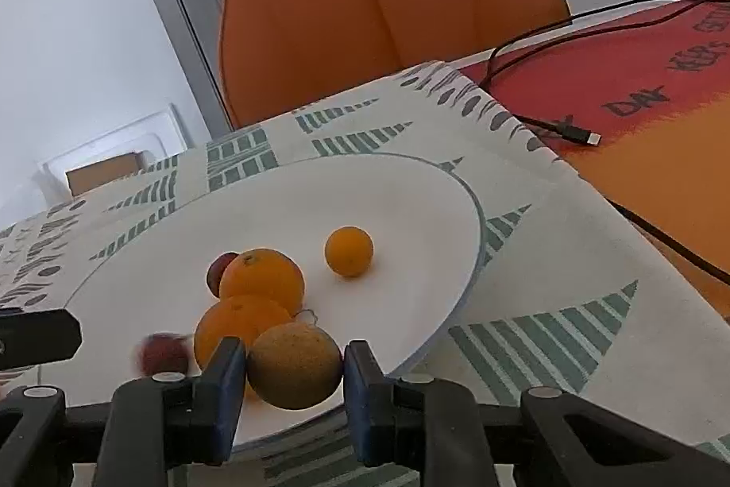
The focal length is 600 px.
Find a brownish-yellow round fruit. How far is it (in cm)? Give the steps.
Location: (296, 365)
Opposite edges: (294, 322), (294, 409)
Size in pixels = 409 - 322 = 87 px
True size ~ 2.0 cm
Depth = focal length * true size / size in pixels = 600 * 2.0 / 87 = 13.8 cm
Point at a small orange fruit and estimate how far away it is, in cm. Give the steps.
Location: (243, 318)
Opposite edges: (194, 351), (272, 299)
Size in pixels = sqrt((272 - 194)**2 + (351 - 299)**2) = 94 px
True size ~ 3.8 cm
Depth = focal length * true size / size in pixels = 600 * 3.8 / 94 = 24.3 cm
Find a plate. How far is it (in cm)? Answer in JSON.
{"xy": [420, 214], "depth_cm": 26.8}
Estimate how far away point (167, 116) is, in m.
1.727
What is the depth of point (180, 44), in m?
1.660
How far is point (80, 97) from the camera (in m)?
1.693
